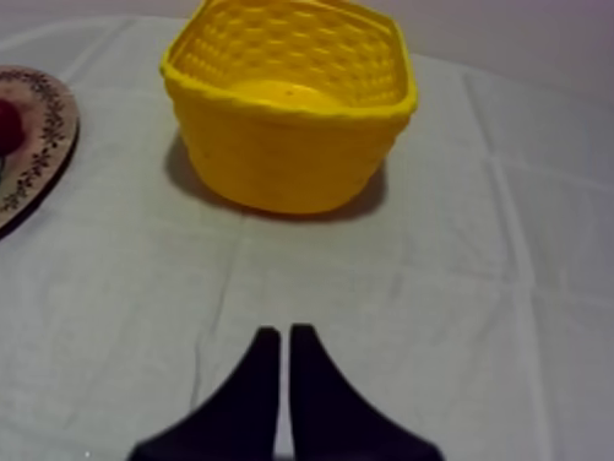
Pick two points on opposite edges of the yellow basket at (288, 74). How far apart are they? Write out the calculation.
Physical span ≈ 16.0 cm
Edges: (174, 106), (414, 106)
Apparent span = 414 - 174 = 240 px
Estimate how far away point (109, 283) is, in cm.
29.6
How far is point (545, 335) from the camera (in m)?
0.319
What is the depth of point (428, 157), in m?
0.444
